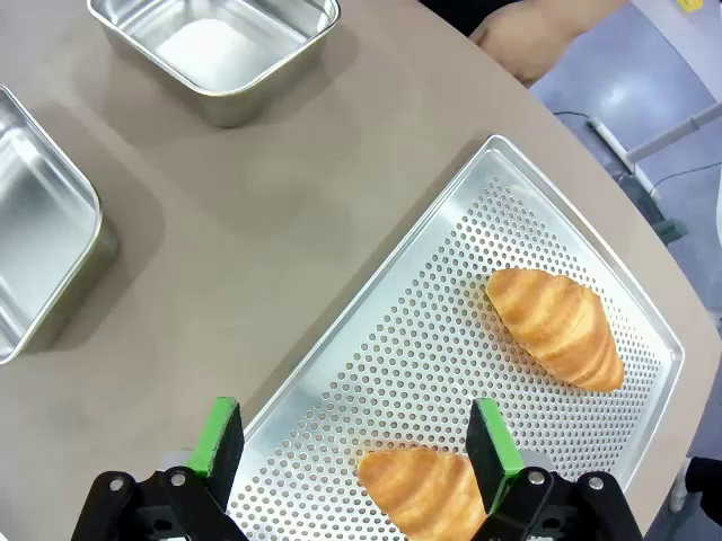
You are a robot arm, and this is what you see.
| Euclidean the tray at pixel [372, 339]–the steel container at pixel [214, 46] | 26.1 cm |
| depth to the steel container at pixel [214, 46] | 28.0 cm |
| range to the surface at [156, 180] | 25.4 cm |
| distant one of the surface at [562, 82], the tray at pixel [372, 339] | the surface at [562, 82] |
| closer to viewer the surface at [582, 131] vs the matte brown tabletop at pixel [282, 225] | the matte brown tabletop at pixel [282, 225] |
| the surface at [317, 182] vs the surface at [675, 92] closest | the surface at [317, 182] |
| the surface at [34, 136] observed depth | 22.1 cm |
